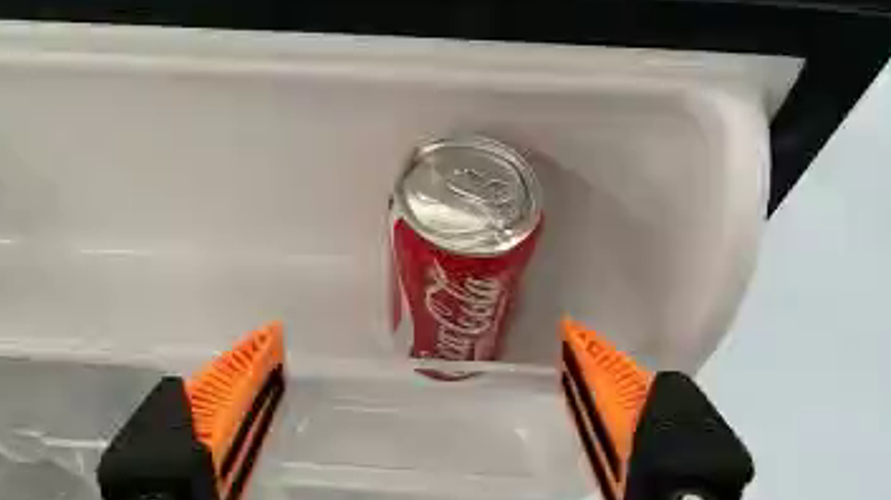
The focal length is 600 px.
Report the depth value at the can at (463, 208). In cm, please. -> 20.5 cm
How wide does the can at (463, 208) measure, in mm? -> 50 mm
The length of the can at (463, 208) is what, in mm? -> 91 mm
